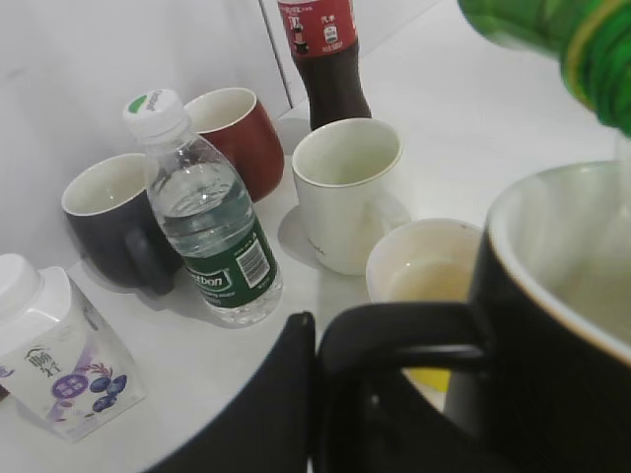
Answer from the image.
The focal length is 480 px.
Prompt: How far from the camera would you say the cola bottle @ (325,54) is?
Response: The cola bottle @ (325,54) has a depth from the camera of 40.6 centimetres.

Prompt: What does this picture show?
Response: It shows a close view of mugs, cups and drink bottles grouped on a white surface.

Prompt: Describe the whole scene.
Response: Several mugs and cups in dark, red and white colours stand on a white surface along with some drink containers, including a clear water bottle, a cola bottle and a white container with blueberries on it. Dark, blurry shapes fill the lower foreground, and something bright green shows at the top right.

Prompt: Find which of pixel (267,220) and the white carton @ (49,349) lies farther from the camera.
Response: Of pixel (267,220) and the white carton @ (49,349), the one sitting further away is pixel (267,220).

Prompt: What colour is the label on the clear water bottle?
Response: Green

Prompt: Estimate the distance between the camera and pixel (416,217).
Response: Judging by eye, pixel (416,217) is 38.4 centimetres from the camera.

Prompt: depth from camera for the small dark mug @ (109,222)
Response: The small dark mug @ (109,222) lies at roughly 35.2 centimetres from the camera.

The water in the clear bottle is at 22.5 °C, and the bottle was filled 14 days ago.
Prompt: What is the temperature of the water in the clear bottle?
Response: 22.5 °C

